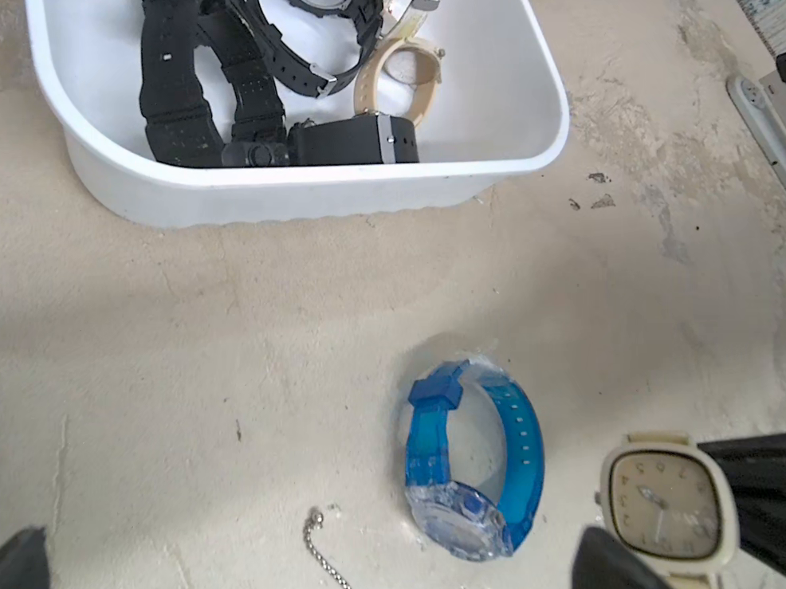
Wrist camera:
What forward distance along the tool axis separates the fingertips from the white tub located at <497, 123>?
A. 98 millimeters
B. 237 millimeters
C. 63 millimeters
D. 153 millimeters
B
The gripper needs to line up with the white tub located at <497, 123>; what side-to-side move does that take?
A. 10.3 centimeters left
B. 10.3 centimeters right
B
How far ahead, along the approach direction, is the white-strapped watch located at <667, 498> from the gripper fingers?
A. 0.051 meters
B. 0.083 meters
A
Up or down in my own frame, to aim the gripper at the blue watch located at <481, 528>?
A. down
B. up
A
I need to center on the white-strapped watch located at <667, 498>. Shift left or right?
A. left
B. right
B
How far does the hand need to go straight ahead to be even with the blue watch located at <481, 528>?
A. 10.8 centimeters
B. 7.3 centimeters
B
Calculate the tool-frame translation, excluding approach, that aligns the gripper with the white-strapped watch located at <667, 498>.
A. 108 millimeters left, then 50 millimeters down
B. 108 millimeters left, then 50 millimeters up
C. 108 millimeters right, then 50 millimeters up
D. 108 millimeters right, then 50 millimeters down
D
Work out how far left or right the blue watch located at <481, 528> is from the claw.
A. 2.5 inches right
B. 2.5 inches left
A
